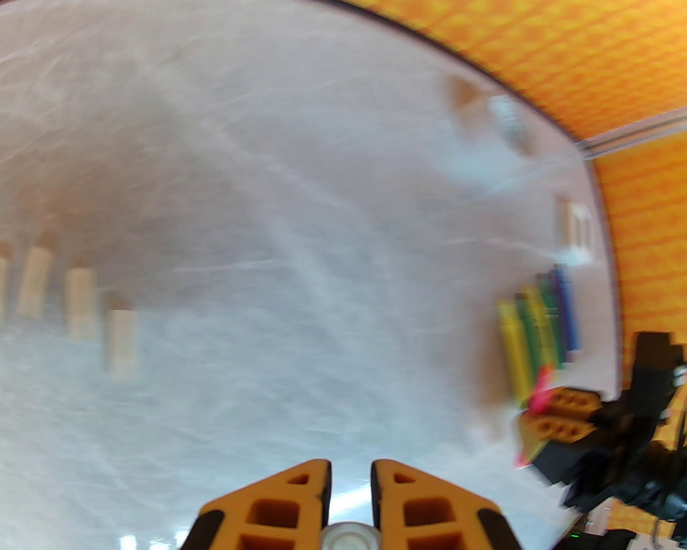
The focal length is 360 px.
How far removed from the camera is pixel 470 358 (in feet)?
0.954

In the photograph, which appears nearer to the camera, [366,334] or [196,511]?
[196,511]

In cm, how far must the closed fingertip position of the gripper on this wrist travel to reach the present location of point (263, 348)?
11.7

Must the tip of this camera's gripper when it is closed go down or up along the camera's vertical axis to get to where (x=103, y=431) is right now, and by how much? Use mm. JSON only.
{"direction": "down", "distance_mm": 30}

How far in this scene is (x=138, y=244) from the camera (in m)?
0.171

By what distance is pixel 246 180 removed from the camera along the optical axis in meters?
0.208

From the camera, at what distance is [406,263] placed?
26.5 centimetres

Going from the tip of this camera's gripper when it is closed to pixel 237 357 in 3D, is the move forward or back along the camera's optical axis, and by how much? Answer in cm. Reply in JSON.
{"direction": "forward", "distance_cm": 10.1}

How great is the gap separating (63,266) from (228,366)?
0.111 m

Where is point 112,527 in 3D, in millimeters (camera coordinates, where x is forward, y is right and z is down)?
(134, -131, 136)

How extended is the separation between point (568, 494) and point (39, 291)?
0.379 m

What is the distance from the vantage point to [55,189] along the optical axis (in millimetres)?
144

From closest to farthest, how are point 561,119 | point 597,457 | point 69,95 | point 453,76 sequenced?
point 69,95 → point 597,457 → point 453,76 → point 561,119

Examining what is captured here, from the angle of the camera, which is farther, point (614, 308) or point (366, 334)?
point (614, 308)

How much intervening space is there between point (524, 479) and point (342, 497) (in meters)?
0.250

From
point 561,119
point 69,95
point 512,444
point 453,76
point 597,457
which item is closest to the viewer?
point 69,95

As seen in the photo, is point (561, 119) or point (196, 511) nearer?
point (196, 511)

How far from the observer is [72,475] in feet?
0.425

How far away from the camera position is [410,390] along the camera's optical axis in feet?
0.829

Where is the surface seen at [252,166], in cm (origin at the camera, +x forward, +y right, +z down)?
(21.1, -5.6, -7.6)

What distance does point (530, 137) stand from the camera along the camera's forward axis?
33.9 centimetres

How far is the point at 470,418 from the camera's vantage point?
0.934 feet

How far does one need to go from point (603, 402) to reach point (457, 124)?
0.975 feet

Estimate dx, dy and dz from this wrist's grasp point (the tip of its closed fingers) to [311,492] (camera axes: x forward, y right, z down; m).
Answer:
(-0.022, -0.001, -0.001)

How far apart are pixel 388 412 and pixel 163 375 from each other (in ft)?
0.494

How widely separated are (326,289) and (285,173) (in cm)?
7.9

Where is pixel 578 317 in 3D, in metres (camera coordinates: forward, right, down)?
(0.433, 0.342, 0.041)
